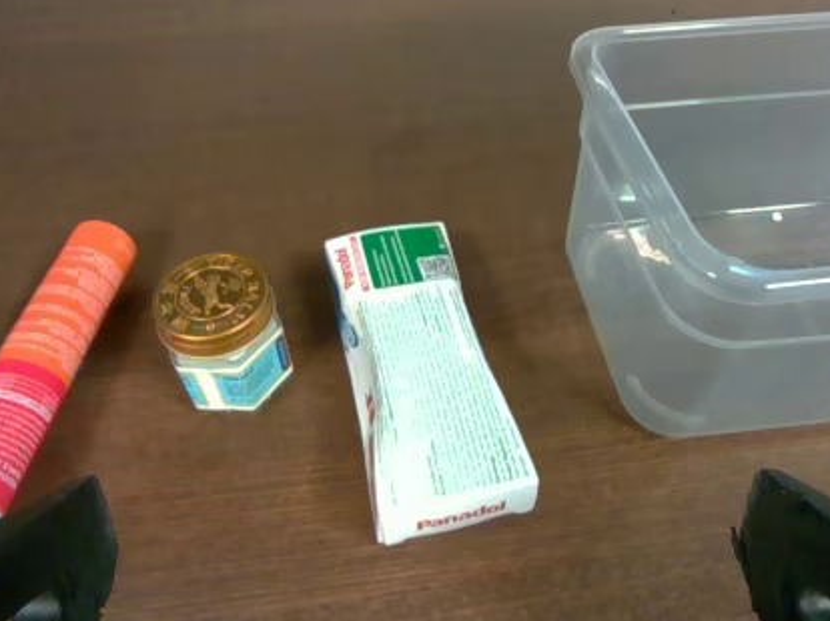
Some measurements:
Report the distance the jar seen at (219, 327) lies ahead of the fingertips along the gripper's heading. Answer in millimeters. 116 millimeters
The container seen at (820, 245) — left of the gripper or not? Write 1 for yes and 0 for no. 0
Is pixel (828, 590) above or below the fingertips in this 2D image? below
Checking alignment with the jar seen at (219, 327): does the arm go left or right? left
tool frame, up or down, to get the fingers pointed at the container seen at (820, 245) down
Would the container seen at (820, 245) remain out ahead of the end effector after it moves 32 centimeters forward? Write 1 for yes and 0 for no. 0
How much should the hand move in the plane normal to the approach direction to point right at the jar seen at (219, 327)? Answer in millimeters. left by 70 millimeters / down by 37 millimeters
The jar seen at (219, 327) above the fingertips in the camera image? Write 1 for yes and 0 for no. 1
